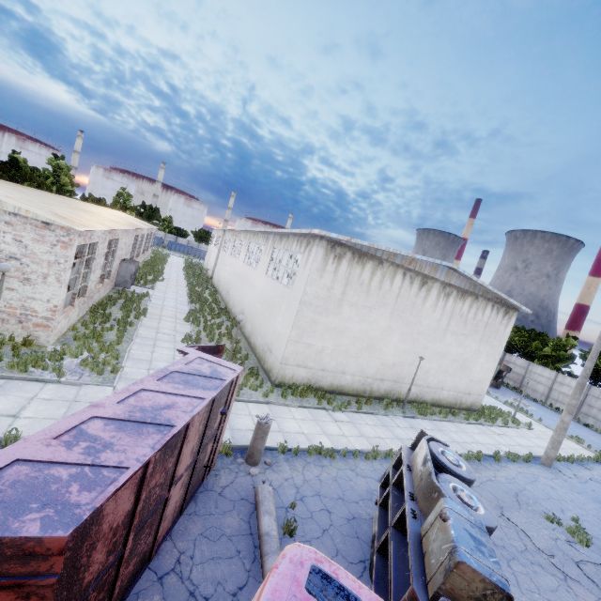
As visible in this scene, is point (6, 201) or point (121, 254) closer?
point (6, 201)

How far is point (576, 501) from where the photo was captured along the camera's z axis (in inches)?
529

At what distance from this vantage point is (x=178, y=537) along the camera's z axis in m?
6.44

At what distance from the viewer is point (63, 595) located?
3.18 metres

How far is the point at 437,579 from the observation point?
444 centimetres

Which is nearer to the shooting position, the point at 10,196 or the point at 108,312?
the point at 10,196

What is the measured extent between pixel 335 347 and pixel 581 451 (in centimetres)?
1971

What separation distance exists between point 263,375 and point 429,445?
33.1 ft

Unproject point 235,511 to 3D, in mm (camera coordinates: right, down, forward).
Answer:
(-1631, 5270, 7512)

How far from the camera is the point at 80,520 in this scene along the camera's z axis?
3.08m

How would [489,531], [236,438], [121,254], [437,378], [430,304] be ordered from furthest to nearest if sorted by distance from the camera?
[121,254] → [437,378] → [430,304] → [236,438] → [489,531]

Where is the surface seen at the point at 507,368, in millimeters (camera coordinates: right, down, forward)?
(21942, 7215, 31844)

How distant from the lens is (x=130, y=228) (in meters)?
23.9

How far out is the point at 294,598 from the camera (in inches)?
114

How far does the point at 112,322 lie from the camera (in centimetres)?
1602

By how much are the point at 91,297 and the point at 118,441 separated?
16747 millimetres

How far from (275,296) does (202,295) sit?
14320 millimetres

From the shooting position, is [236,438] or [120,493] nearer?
[120,493]

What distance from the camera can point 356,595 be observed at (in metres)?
3.18

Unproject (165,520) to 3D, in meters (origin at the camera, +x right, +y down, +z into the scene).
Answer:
(-2.68, 4.38, 5.97)

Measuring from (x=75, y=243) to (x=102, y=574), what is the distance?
1229 centimetres

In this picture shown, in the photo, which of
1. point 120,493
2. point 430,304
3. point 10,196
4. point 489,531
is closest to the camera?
point 120,493

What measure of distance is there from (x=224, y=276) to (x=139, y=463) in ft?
107
